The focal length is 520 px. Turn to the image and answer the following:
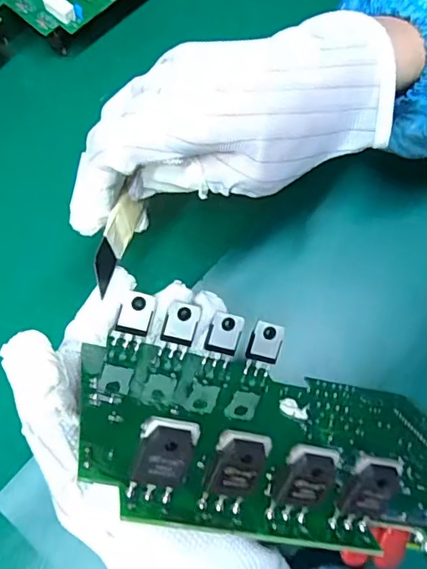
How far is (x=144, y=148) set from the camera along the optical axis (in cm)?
20.6

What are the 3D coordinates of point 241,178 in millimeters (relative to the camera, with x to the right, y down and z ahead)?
(12, -47, 228)

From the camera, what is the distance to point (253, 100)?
21.0 centimetres

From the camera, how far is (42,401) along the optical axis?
0.180m

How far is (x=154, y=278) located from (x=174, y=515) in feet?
0.593

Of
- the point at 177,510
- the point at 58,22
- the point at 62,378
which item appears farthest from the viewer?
the point at 58,22

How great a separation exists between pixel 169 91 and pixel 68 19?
171 mm

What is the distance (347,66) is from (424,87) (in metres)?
0.050

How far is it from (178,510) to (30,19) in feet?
1.084

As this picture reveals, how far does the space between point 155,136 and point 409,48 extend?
0.133 metres

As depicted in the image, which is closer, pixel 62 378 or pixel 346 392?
pixel 62 378

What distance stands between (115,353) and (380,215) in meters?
0.194

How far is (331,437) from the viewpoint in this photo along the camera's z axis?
0.746ft

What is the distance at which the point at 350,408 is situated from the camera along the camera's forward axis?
0.857 ft

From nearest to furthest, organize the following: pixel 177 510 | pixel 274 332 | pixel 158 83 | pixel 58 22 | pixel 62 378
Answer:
pixel 177 510 < pixel 62 378 < pixel 158 83 < pixel 274 332 < pixel 58 22

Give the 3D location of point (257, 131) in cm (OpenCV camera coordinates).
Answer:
(1.8, -6.3, 21.2)

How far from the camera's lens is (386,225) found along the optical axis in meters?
0.337

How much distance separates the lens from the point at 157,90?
0.220 m

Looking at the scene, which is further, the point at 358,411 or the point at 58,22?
the point at 58,22

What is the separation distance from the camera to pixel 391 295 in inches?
13.28

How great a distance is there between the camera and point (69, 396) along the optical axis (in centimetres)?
18.5

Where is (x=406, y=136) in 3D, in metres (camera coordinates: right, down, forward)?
(0.102, -0.080, 0.280)

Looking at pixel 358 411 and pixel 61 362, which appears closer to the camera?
pixel 61 362
